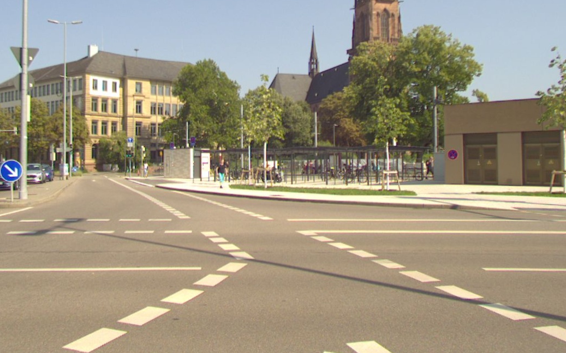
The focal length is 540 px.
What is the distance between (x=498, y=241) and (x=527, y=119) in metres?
23.1

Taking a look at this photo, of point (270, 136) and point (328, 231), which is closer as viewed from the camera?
point (328, 231)

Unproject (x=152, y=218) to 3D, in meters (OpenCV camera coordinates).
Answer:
(-2.92, 0.92, 12.00)

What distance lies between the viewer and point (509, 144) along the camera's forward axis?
30.8 m

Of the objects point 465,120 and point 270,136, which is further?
point 465,120

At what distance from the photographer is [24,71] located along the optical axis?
51.1ft

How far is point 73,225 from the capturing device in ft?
35.3

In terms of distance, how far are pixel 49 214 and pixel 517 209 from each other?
12.9 m

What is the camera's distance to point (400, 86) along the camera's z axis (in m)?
78.7

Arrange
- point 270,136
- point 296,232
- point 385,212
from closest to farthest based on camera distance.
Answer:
point 296,232 < point 385,212 < point 270,136

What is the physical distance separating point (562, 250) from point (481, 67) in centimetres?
7527

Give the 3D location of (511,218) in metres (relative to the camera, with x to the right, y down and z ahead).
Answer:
(5.26, 0.92, 13.39)

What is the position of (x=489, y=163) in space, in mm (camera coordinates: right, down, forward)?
(11398, -739, 31721)

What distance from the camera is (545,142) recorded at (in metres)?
30.1

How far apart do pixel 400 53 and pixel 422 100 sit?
716cm

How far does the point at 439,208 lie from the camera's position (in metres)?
16.8

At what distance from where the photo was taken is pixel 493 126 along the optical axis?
102 ft

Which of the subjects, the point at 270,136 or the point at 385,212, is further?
the point at 270,136

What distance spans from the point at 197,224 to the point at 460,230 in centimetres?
513

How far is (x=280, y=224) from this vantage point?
11.3 metres

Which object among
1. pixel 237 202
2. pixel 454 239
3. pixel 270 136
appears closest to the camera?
pixel 454 239

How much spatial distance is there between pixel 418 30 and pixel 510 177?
53315 millimetres

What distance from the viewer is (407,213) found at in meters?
14.7
